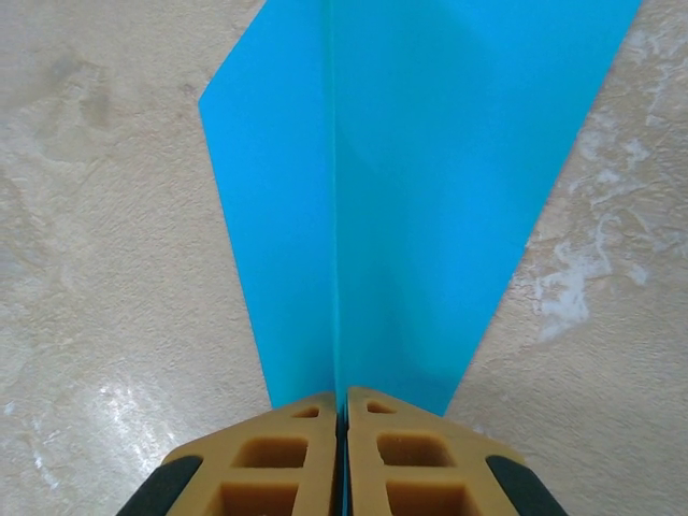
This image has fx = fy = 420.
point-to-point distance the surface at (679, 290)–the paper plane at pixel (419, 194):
6.4 cm
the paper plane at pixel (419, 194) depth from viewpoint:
10.8 cm
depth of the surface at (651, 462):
9.0 cm
